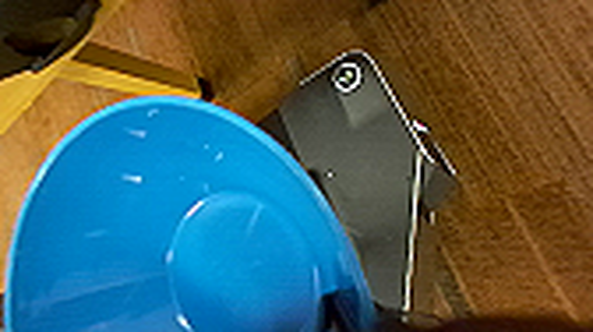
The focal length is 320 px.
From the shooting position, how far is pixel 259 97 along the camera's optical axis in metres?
1.06

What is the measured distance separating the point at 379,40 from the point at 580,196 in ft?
1.92

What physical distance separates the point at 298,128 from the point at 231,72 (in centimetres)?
55.7

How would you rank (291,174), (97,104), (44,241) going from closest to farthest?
(291,174)
(44,241)
(97,104)

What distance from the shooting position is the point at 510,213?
739 mm

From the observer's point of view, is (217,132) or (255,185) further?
(255,185)

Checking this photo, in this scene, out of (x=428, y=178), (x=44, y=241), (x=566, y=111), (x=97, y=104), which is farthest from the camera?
(x=97, y=104)

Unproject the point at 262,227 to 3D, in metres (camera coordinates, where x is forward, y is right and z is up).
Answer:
(0.170, -0.017, -0.033)

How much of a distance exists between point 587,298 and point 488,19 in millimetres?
654

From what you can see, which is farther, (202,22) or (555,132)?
(202,22)

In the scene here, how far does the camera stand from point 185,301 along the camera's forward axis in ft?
0.60

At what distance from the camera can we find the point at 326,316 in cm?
11.9

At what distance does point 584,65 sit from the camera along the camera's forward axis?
67.0cm

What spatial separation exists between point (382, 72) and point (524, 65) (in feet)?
1.16

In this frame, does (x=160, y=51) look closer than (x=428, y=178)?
No

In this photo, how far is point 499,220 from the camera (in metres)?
0.75

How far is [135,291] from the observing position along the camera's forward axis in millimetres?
177

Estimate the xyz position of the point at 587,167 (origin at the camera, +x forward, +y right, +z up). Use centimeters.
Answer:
(67.3, 61.7, -0.4)

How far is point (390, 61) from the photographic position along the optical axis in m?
0.85

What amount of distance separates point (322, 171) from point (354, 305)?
21.15 inches

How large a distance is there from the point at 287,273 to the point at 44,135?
2.17 metres

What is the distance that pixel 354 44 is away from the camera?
0.90 meters

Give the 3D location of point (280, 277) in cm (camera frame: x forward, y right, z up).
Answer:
(15.8, -0.8, -5.5)
